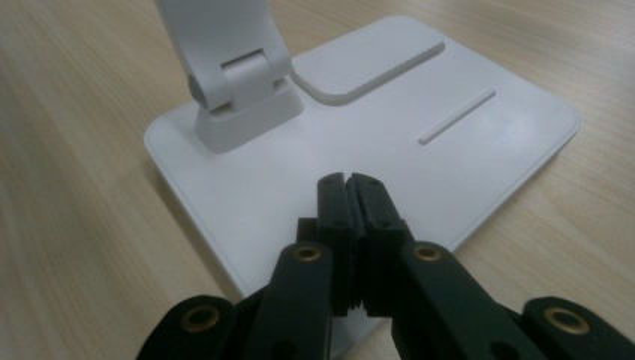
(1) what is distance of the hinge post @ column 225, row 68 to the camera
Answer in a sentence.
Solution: It's 11.8 cm away.
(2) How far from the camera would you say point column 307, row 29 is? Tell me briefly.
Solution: Close to 23.1 cm.
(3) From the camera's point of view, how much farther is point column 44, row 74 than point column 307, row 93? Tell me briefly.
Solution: Looks like 4.2 cm.
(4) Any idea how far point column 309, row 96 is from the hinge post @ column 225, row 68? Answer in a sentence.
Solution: They're about 4.7 cm apart.
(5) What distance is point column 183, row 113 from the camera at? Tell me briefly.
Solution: About 14.6 cm from the camera.
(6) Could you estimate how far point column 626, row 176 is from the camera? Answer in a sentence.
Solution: It's roughly 14.8 cm from the lens.
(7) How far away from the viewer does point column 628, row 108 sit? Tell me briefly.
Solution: Approximately 17.7 cm.
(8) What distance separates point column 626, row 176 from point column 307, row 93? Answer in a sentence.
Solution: That's roughly 15.1 cm.
